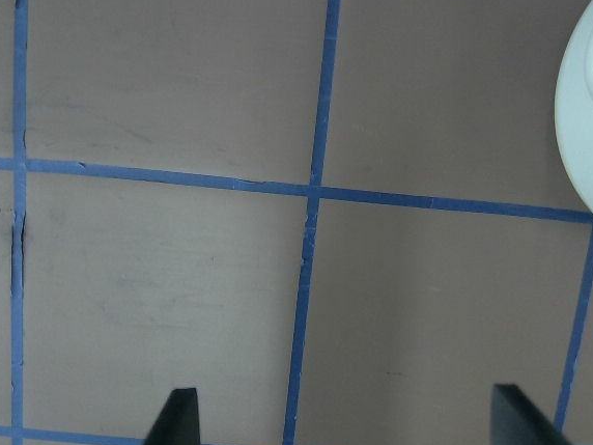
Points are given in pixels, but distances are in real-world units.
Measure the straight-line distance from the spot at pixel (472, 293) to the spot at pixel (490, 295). 0.016 m.
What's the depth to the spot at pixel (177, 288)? 0.408 m.
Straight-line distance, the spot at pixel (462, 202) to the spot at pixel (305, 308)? 0.159 m.
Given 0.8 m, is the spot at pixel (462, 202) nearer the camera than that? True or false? True.
